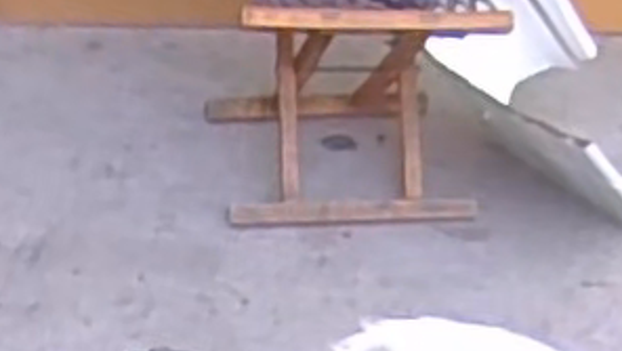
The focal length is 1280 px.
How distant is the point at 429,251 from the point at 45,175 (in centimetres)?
46.5

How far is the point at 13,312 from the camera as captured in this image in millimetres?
1335

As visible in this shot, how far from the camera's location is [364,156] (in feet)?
5.328

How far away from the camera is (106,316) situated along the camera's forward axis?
4.446 ft

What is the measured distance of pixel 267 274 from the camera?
1.429 metres

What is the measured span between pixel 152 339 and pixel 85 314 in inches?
3.16

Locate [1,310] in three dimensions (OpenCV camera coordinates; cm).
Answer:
(-32.6, 14.1, 133.3)

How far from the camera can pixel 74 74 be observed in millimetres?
1692

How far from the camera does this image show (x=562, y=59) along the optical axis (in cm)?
160.1

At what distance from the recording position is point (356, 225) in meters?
1.483

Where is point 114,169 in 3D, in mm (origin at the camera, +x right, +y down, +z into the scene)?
(-238, -7, 1543)

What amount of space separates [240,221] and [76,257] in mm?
190

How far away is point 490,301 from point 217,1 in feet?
1.951

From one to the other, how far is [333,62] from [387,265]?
30.5cm

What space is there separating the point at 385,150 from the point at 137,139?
0.312 metres

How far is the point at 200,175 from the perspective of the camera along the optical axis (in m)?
1.540

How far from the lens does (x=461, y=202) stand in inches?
59.18

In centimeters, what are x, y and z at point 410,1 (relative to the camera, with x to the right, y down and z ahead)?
(11.1, -19.3, 142.3)
